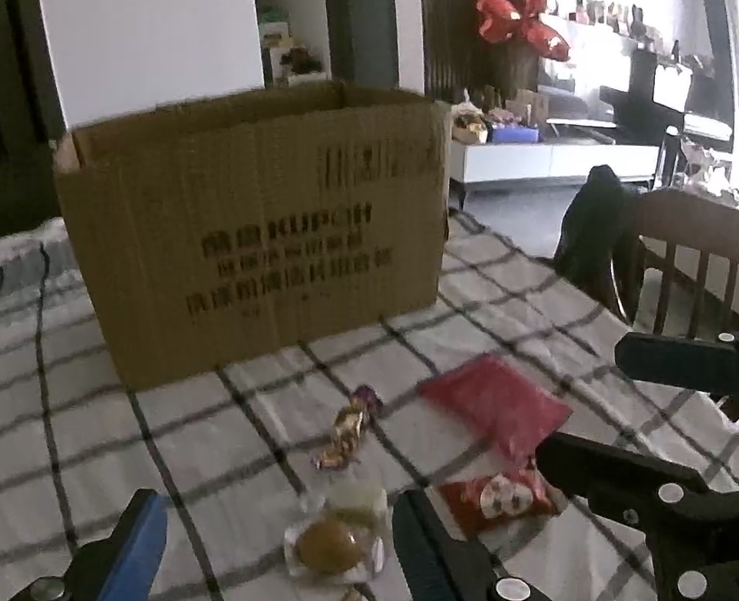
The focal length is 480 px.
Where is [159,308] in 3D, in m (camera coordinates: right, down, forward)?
(-0.117, 0.003, 0.248)

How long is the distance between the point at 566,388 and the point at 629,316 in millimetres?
341

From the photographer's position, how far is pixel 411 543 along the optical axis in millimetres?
98

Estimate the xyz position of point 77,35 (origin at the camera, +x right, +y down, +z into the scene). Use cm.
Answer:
(-72.9, -76.9, 96.6)

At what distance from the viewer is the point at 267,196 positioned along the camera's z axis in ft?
0.806

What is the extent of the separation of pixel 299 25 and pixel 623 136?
8.552ft

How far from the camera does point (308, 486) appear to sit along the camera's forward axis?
0.718ft

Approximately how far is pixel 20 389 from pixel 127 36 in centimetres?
118.8

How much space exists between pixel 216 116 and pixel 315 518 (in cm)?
29.7

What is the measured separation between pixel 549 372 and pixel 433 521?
221mm

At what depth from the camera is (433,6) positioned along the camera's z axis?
7.125 ft

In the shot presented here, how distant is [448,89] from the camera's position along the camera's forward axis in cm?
245.4

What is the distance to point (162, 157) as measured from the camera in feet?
0.681

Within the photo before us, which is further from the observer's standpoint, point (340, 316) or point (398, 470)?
point (340, 316)

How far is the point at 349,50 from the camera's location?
3.123m

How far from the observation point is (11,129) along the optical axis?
109.8 cm

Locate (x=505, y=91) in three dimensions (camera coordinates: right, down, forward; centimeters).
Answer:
(82.2, -121.9, 250.0)

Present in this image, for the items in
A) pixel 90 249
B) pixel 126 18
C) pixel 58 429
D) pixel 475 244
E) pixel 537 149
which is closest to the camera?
pixel 90 249

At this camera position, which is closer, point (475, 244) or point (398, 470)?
point (398, 470)

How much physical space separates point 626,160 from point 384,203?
10.721 ft

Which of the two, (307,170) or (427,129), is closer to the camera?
(307,170)

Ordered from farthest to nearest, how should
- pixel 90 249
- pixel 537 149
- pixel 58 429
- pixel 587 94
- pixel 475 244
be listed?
pixel 587 94
pixel 537 149
pixel 475 244
pixel 58 429
pixel 90 249

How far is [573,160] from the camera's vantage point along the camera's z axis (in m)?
2.596
